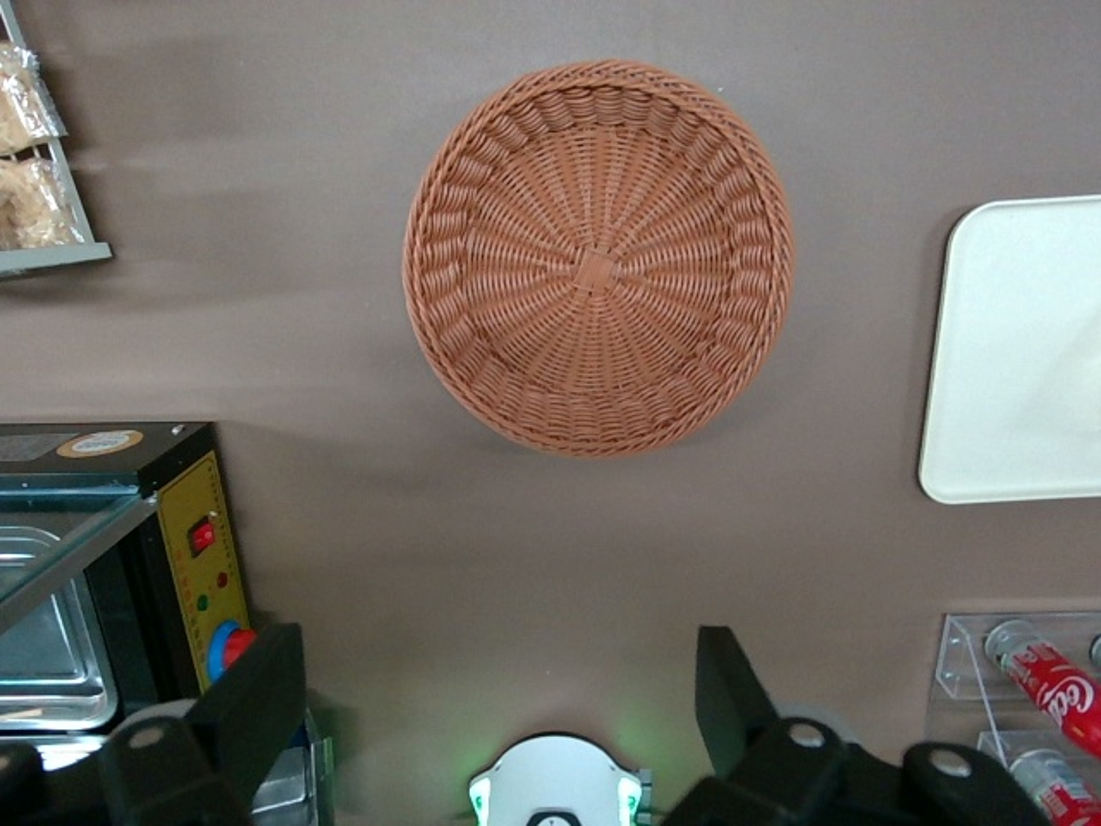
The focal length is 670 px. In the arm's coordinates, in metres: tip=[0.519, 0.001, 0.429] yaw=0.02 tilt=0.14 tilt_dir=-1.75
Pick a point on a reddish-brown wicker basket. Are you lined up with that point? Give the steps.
Reddish-brown wicker basket: at (597, 236)
Spot straight below the gripper: (551, 334)
Gap right in the picture ≈ 0.039 m
Gap up in the picture ≈ 0.079 m
Picture right, in the arm's axes = (cos(yaw), sin(yaw)) = (cos(0.02), sin(0.02)) = (1.000, 0.020)
Picture up, in the arm's axes = (-sin(yaw), cos(yaw)) = (-0.020, 1.000)
Move = gap right × picture right + gap up × picture up = 0.039 × (1.000, 0.020) + 0.079 × (-0.020, 1.000) = (0.037, 0.080) m
New position = tip + move = (0.519, 0.001) + (0.037, 0.080) = (0.556, 0.081) m
Length of the move = √(0.037² + 0.080²) = 0.088 m
Lined up (within 0.02 m)? 0.088 ≥ 0.02, so no
